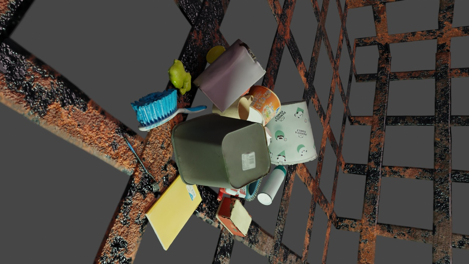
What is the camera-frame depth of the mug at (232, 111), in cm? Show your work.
Edges: (213, 104), (249, 110)
True span across the view ≈ 12.9 cm
Span in the image = √((249 - 213)² + (110 - 104)²) = 36 px
Focal length ≈ 340 px
Depth = focal length × true span / span in the image = 340 × 12.9 / 36 = 121.8 cm
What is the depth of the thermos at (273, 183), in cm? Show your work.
Edges: (282, 165), (262, 204)
True span across the view ≈ 19.9 cm
Span in the image = √((282 - 262)² + (204 - 165)²) = 44 px
Depth = focal length × true span / span in the image = 340 × 19.9 / 44 = 153.8 cm
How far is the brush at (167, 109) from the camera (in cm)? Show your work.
Edges: (139, 130), (206, 106)
True span across the view ≈ 19.8 cm
Span in the image = √((206 - 139)² + (130 - 106)²) = 71 px
Depth = focal length × true span / span in the image = 340 × 19.8 / 71 = 94.8 cm
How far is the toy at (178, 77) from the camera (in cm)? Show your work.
Edges: (171, 65), (189, 90)
True span across the view ≈ 8.9 cm
Span in the image = √((189 - 171)² + (90 - 65)²) = 31 px
Depth = focal length × true span / span in the image = 340 × 8.9 / 31 = 97.6 cm
